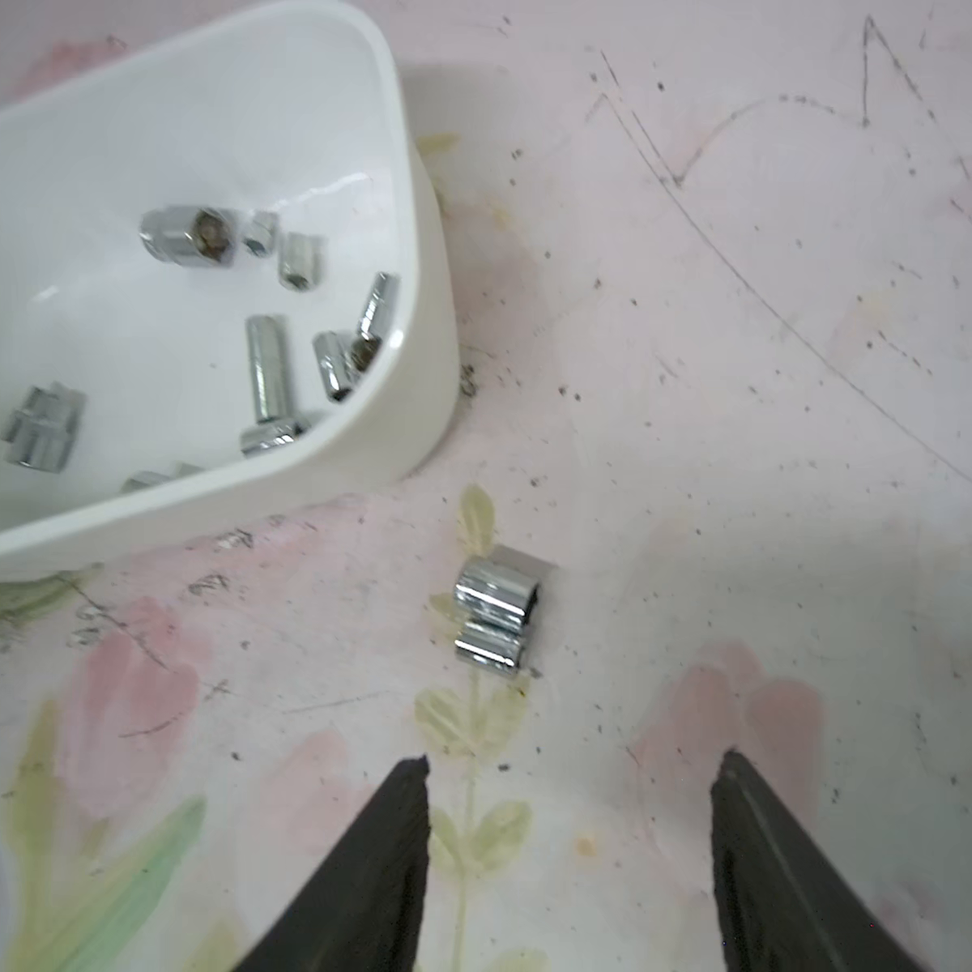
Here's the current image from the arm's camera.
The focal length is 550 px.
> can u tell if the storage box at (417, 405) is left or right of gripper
Left
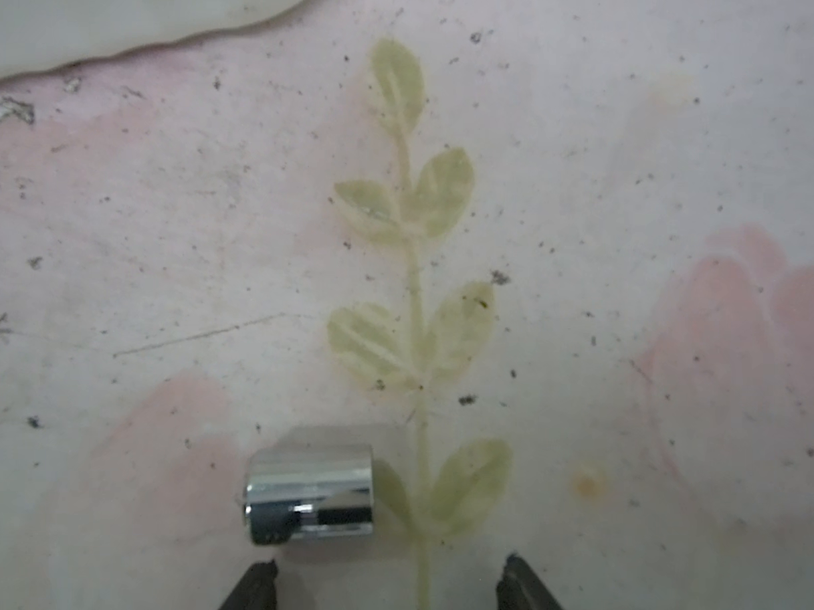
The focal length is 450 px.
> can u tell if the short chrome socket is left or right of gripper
Left
